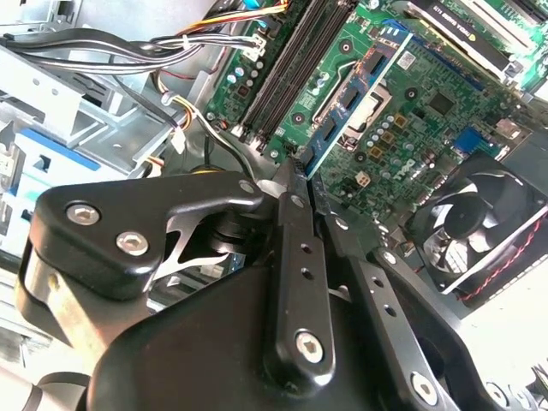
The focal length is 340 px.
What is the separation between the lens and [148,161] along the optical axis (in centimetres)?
28.6

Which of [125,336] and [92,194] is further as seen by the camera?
[92,194]

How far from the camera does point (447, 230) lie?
0.273 meters

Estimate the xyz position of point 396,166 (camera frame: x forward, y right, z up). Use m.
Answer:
(0.346, 0.126, 0.037)

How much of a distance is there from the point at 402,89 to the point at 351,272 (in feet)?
0.863

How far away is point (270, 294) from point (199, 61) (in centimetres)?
29.1

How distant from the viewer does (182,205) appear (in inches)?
3.69

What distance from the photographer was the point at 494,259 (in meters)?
0.223

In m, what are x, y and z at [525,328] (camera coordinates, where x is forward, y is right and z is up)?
(0.233, 0.175, -0.087)

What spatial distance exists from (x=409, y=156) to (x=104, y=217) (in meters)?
0.321

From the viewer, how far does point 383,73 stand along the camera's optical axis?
5.65 inches

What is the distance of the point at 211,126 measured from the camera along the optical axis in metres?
0.327

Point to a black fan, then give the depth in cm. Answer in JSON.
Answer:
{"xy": [475, 223], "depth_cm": 25.0}

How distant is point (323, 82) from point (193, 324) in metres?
0.278

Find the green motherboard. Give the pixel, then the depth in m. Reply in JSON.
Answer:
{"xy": [428, 95], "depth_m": 0.310}

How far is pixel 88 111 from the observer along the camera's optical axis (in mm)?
230

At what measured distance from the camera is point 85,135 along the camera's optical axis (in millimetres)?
210

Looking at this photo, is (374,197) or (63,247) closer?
(63,247)
